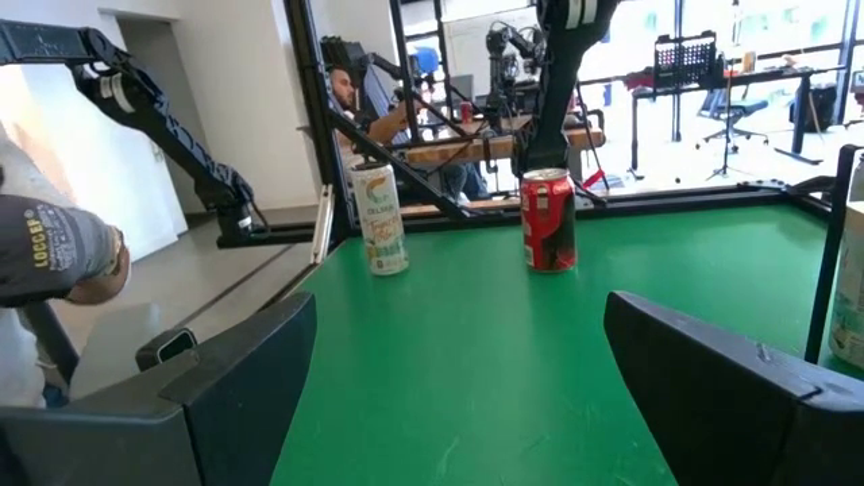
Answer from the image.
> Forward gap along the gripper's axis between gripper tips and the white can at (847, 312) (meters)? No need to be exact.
0.19m.
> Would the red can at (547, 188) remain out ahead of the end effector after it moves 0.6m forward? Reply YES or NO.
NO.
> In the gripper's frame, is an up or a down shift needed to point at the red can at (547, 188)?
Down.
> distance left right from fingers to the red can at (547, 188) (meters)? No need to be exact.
Right: 0.13m.
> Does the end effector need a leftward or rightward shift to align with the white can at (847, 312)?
Right.
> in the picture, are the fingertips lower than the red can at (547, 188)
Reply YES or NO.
YES.
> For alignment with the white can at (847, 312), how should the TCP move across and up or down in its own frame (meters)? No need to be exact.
Right: 0.30m, then down: 0.10m.
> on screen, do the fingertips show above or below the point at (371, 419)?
Above.
